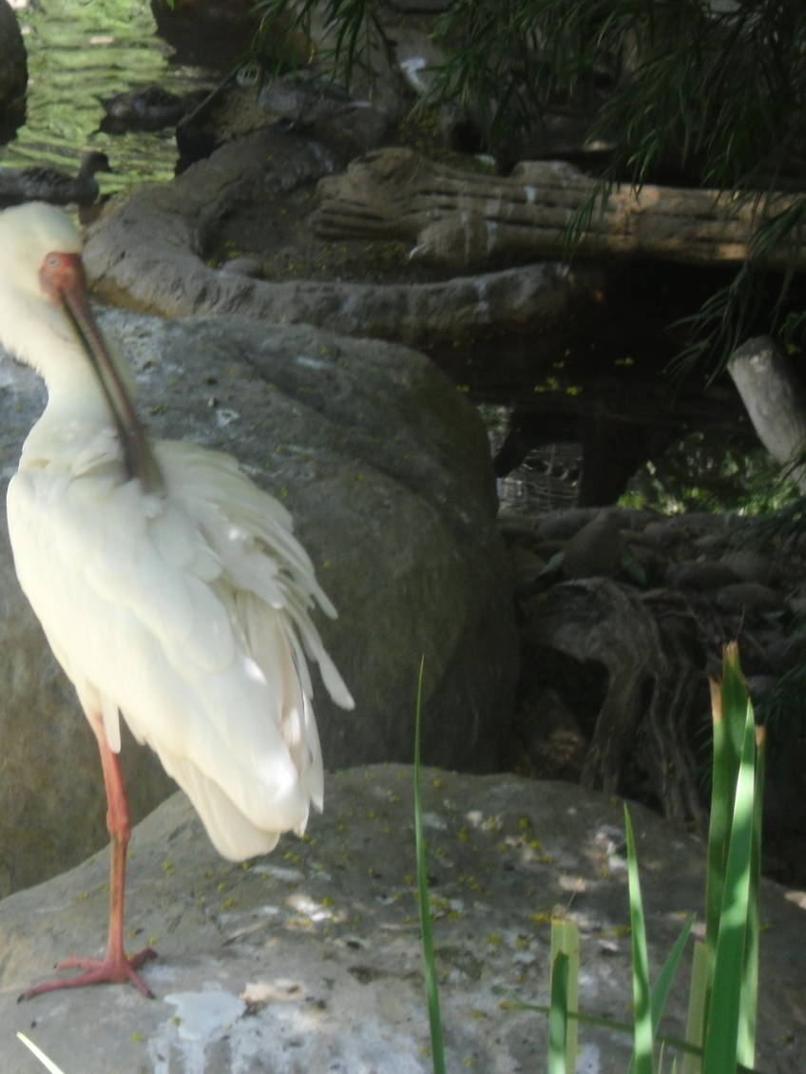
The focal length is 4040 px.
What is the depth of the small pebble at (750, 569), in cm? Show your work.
Opposite edges: (720, 562), (774, 569)
True size ≈ 7.9 cm
Apparent size = √((774 - 720)² + (569 - 562)²) = 54 px
Distance from the camera = focal length × true size / apparent size = 4040 × 7.9 / 54 = 591.0 cm
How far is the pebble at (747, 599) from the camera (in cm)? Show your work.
Opposite edges: (713, 598), (781, 597)
True size ≈ 9.8 cm
Apparent size = √((781 - 713)² + (598 - 597)²) = 68 px
Distance from the camera = focal length × true size / apparent size = 4040 × 9.8 / 68 = 582.2 cm
